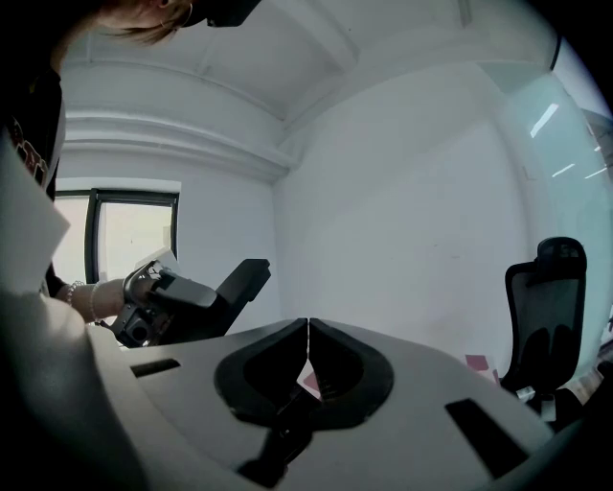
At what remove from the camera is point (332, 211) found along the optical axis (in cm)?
119.7

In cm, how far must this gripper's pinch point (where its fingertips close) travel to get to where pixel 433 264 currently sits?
96.8

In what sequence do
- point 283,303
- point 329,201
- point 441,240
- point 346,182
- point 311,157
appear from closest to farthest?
point 441,240
point 346,182
point 329,201
point 311,157
point 283,303

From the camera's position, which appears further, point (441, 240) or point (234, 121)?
point (234, 121)

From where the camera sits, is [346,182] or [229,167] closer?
[346,182]

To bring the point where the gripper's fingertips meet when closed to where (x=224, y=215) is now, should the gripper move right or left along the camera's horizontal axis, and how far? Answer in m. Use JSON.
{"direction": "left", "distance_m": 0.862}

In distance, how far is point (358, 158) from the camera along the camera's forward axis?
1.011 m

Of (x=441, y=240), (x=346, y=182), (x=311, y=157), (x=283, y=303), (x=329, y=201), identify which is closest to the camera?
(x=441, y=240)

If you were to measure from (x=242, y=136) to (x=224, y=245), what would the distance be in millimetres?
1299

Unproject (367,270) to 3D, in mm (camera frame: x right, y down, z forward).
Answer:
(427, 182, 1006)

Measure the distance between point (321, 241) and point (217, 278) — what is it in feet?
3.468

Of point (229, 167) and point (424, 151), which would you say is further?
point (229, 167)

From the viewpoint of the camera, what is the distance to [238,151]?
117.0cm

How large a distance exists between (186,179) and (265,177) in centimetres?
90.2

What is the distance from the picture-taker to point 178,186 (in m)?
1.037

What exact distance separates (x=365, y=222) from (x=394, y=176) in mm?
375

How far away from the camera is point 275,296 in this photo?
1707 millimetres

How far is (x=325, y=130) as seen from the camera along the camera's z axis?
1.220 metres

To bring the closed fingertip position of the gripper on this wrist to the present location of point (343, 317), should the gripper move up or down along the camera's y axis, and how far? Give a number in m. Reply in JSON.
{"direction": "down", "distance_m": 0.558}

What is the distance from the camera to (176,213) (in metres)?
1.134

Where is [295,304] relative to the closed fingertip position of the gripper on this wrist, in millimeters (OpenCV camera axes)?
(-141, 600, 1440)

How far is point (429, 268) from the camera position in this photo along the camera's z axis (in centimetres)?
72.5

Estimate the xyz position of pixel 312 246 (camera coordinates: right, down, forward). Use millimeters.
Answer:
(37, 9, 1356)

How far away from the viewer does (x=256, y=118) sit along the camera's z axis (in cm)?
154.0

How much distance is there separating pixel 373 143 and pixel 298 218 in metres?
0.962

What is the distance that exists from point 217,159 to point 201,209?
523 mm

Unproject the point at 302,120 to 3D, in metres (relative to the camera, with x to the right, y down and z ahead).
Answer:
(-0.082, -1.561, 1.466)
